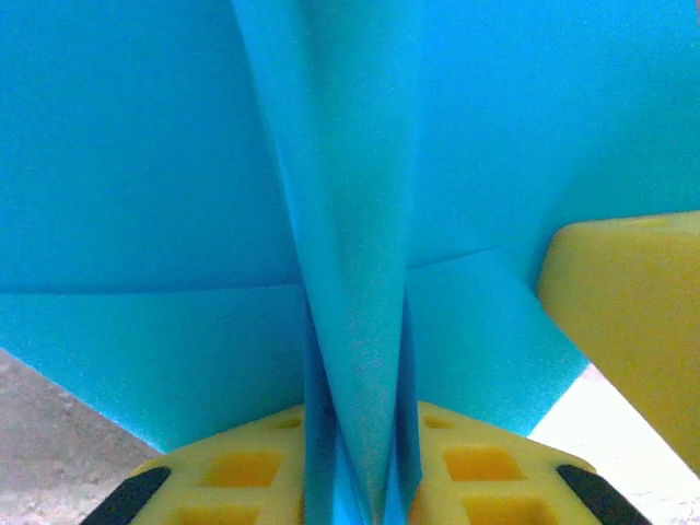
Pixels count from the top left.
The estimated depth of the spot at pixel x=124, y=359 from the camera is 7.5 centimetres.
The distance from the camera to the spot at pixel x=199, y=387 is 7.9 centimetres.
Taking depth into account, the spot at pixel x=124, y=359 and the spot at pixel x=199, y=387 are 1.4 centimetres apart.
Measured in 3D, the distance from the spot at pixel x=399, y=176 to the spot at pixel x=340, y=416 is 4.2 centimetres.
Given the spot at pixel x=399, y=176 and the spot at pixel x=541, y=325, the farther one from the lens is the spot at pixel x=541, y=325.
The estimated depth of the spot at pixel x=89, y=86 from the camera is 6.1 centimetres.
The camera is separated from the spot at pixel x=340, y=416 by 7.5 centimetres.
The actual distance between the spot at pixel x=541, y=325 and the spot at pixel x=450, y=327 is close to 2.2 centimetres.
